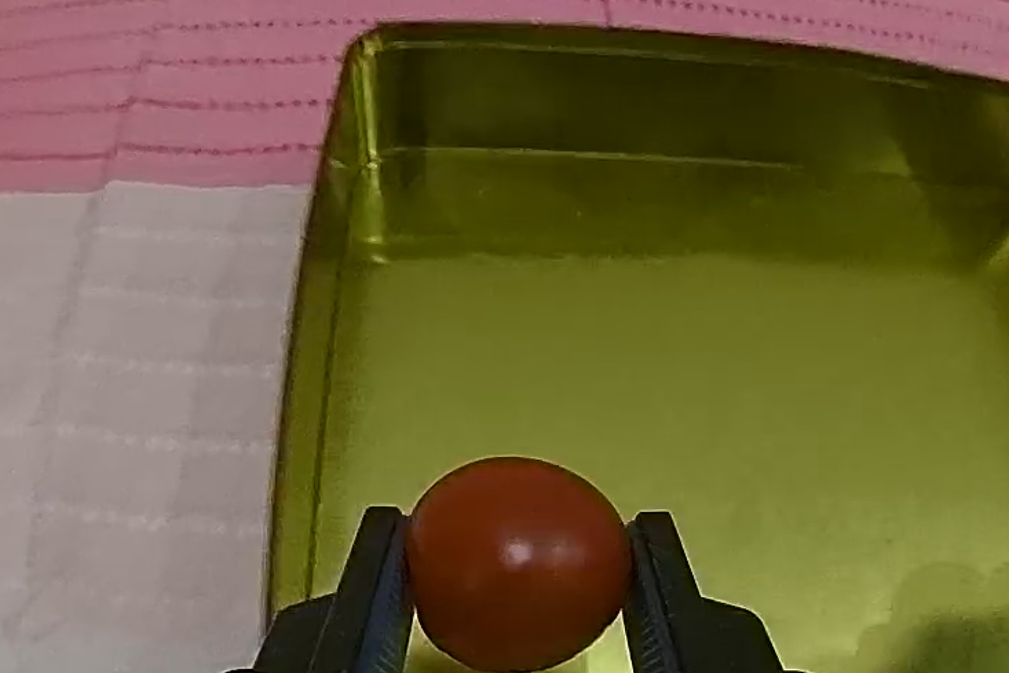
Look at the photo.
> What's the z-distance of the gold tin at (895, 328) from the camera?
approximately 22.1 cm
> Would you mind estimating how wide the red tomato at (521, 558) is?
approximately 2.9 cm
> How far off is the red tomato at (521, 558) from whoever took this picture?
approximately 10.5 cm
